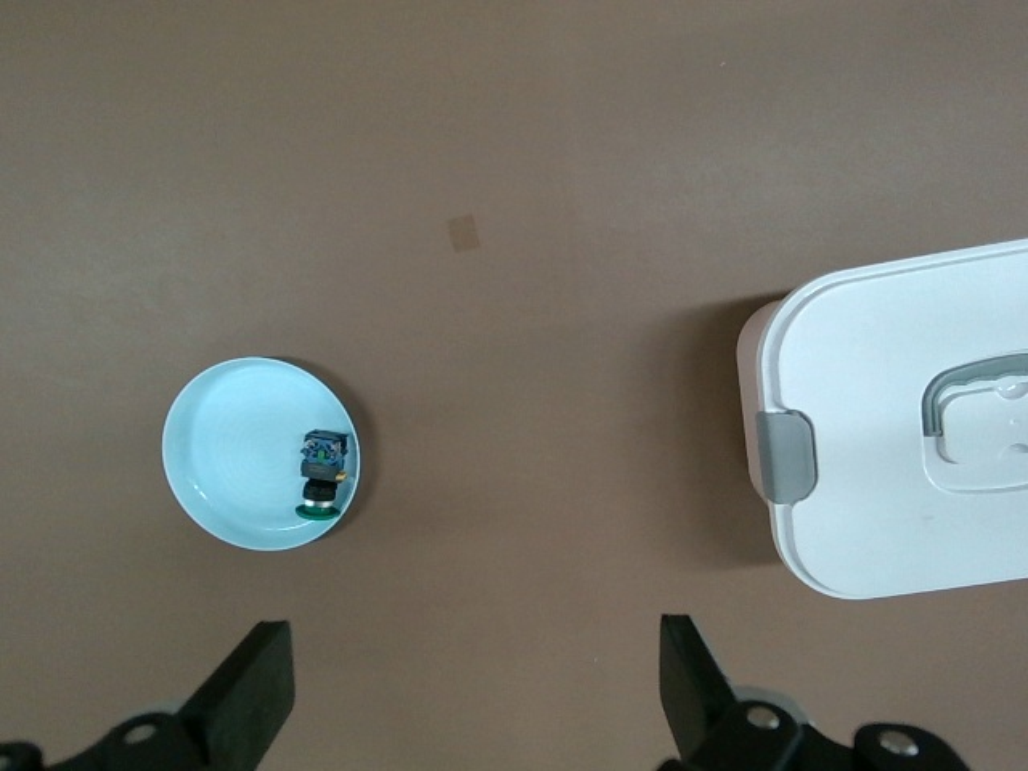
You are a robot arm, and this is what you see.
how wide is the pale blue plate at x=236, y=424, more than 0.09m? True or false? true
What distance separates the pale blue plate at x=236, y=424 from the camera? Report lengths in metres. roughly 0.585m
